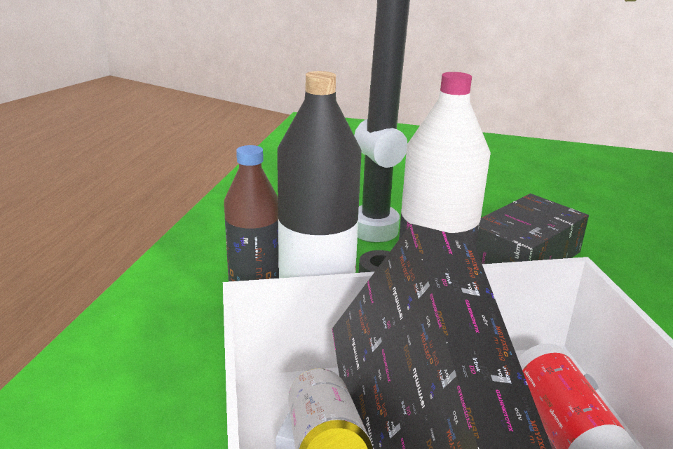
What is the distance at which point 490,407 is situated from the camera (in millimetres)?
425

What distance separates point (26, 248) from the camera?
2.36 metres

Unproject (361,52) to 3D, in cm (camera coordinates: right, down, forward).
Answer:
(13.5, -93.2, 345.4)

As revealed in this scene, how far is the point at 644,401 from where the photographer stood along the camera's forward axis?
0.61 m

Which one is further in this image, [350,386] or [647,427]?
[647,427]

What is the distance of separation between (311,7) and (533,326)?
309.0cm

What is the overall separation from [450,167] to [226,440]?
346mm

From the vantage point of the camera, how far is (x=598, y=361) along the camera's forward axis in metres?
0.68

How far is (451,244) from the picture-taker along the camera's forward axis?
0.53 m

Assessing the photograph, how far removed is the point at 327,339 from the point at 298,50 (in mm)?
3179

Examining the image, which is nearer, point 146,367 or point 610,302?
point 610,302

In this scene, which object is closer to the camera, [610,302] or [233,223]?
[610,302]

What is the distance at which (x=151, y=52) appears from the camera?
4.25m

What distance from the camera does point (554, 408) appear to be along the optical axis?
592mm

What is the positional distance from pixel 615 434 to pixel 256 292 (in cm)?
35.3

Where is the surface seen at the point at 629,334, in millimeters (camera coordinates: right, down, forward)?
(289, 108, 626)

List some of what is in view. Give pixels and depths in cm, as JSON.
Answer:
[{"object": "box", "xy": [531, 231], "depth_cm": 87.5}]

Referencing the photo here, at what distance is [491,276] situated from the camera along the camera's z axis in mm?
684
